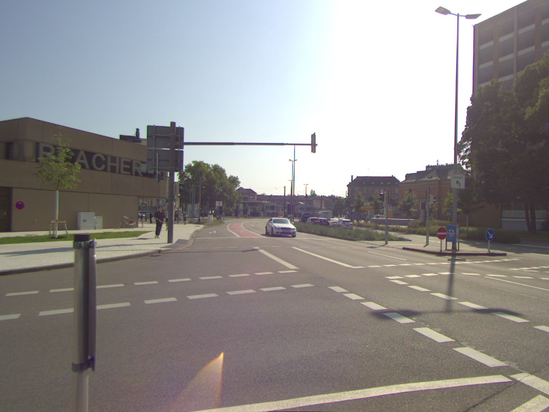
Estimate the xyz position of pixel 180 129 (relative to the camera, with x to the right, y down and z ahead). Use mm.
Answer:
(-5062, -3996, 18767)

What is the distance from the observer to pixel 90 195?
2834 centimetres

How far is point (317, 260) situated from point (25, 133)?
23686mm

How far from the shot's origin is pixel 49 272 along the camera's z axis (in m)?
8.59

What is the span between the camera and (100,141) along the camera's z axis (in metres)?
29.1

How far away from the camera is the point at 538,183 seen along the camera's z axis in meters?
30.4

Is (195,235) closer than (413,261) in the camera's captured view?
No

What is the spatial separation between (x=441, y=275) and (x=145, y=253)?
393 inches

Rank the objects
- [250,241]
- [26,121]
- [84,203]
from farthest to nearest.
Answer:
[84,203], [26,121], [250,241]

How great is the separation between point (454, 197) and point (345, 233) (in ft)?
52.5

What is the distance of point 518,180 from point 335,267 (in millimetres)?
29042

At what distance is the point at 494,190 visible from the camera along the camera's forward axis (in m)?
35.8

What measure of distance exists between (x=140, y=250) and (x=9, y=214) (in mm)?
16549

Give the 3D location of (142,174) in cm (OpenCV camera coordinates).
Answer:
(-1252, -282, 3308)

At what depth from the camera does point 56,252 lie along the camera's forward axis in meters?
11.7

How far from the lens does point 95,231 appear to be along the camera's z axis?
2364 cm

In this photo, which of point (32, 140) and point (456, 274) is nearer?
point (456, 274)

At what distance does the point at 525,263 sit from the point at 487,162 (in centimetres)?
2667

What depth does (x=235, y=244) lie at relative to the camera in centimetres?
1553

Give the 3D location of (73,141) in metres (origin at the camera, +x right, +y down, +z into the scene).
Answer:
(-15.40, -4.79, 27.22)

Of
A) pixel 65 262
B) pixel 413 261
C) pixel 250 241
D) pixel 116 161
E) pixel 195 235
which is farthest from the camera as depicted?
pixel 116 161

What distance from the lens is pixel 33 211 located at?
24.7 meters
